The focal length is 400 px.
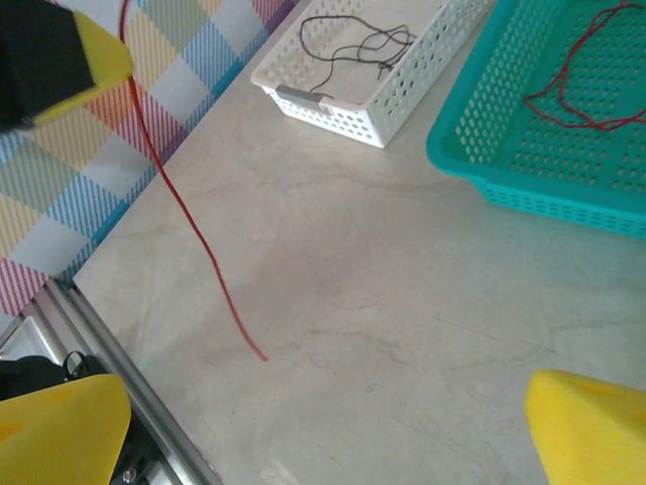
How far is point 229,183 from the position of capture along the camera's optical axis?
0.588 m

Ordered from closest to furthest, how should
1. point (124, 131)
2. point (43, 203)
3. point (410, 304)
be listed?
point (410, 304)
point (43, 203)
point (124, 131)

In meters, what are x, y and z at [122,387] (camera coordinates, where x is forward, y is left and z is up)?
(0.092, 0.046, -0.034)

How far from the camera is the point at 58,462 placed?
0.072 metres

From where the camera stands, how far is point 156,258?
582mm

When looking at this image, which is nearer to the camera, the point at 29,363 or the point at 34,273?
the point at 29,363

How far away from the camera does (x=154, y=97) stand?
681 mm

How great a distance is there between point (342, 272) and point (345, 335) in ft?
0.235

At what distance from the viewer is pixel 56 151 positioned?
0.604m

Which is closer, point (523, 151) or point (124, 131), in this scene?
point (523, 151)

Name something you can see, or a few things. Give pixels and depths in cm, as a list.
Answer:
- pale marbled tabletop (404, 304): 39.5 cm

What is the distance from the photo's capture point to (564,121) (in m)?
0.402

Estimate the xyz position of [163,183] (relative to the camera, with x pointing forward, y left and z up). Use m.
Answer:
(0.658, 0.258, 0.101)

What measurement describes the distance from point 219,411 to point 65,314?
350mm

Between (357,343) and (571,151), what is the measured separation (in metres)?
0.285

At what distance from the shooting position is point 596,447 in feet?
0.231

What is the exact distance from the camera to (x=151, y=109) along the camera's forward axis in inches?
27.00

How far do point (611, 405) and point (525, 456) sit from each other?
0.941ft
